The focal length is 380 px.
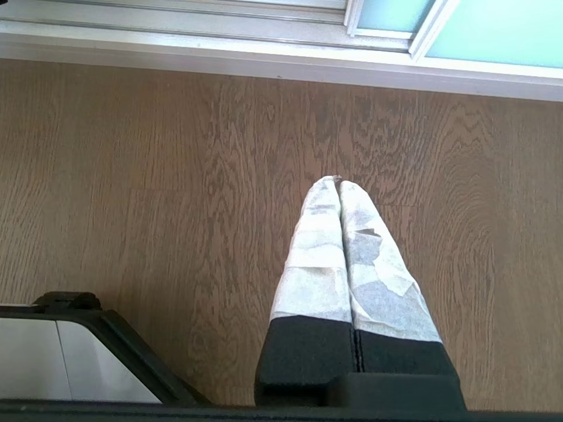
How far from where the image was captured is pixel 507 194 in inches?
26.38

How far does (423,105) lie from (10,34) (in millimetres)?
721

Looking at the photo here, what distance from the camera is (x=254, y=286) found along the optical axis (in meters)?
0.659

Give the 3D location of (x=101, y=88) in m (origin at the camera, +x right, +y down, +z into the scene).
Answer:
(-0.327, -0.224, 0.707)

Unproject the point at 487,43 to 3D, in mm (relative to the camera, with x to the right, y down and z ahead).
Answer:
(317, -258, 564)

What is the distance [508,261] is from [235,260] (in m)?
0.489

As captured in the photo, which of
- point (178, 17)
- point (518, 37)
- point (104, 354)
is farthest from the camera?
point (178, 17)

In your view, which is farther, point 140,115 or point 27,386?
point 140,115

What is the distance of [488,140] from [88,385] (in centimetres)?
71.8

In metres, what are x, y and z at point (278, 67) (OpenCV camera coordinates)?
(-0.005, -0.256, 0.678)

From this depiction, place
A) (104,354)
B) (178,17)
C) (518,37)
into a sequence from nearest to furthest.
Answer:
1. (104,354)
2. (518,37)
3. (178,17)

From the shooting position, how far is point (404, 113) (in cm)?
69.0

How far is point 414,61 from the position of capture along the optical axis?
0.630m

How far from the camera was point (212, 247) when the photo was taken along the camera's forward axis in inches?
26.34

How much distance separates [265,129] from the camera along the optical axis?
694 millimetres

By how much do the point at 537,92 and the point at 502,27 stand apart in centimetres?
22.1

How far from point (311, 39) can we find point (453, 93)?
284 millimetres

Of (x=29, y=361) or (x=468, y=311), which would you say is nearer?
(x=29, y=361)

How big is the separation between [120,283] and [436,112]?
2.109ft

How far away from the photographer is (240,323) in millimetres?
653

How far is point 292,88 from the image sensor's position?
0.702 m

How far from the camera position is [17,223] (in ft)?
2.219

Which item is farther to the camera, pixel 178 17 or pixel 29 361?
pixel 178 17
